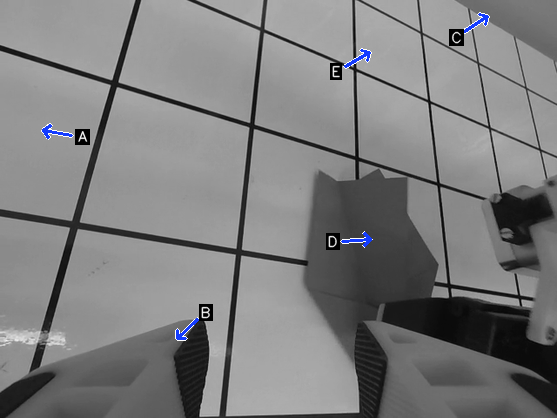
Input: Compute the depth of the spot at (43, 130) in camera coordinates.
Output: 20.3 centimeters
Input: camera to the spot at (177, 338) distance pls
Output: 7.9 centimeters
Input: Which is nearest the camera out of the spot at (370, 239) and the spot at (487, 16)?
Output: the spot at (370, 239)
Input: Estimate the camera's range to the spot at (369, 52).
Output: 35.6 centimeters
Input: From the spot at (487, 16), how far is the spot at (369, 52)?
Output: 28.7 centimeters
